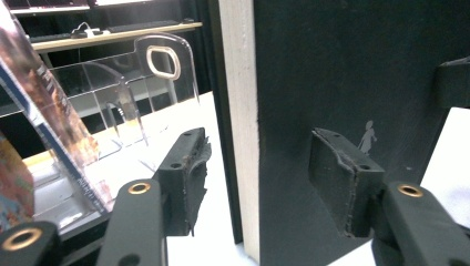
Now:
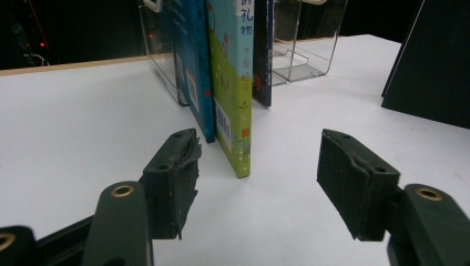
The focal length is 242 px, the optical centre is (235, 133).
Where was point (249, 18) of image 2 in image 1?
moved
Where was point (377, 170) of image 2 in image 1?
on the gripper
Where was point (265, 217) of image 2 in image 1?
out of view
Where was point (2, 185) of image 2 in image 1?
out of view
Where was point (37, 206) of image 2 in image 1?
out of view
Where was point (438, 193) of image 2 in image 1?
on the gripper
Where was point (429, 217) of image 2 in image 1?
on the gripper
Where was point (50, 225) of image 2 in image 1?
out of view
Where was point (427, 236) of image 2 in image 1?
on the gripper
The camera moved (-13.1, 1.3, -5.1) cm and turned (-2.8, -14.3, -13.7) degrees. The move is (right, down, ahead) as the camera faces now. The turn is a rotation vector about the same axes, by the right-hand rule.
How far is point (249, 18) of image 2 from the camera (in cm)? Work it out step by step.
Match in image 1: it moved, so can't triangulate
Depth ≈ 14.8 cm
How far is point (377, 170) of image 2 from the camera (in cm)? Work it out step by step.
Match in image 1: it moves with the camera, so can't triangulate
Depth ≈ 7.3 cm
